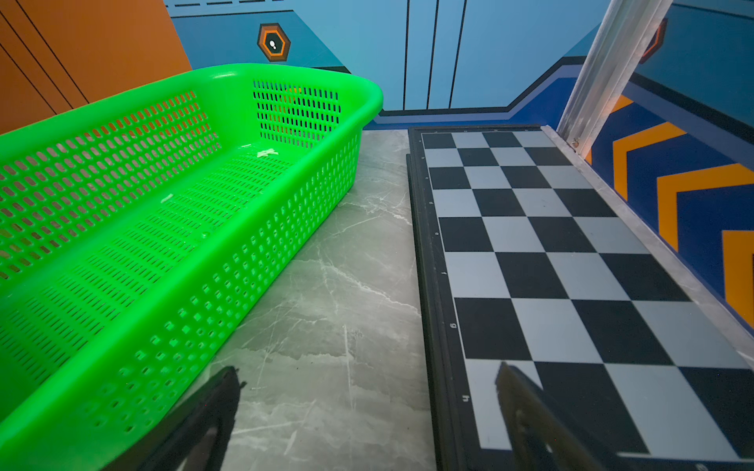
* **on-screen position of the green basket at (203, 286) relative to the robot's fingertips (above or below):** above
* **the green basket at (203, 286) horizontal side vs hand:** left
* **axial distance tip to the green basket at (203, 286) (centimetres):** 5.6
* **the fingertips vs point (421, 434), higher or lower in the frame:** higher
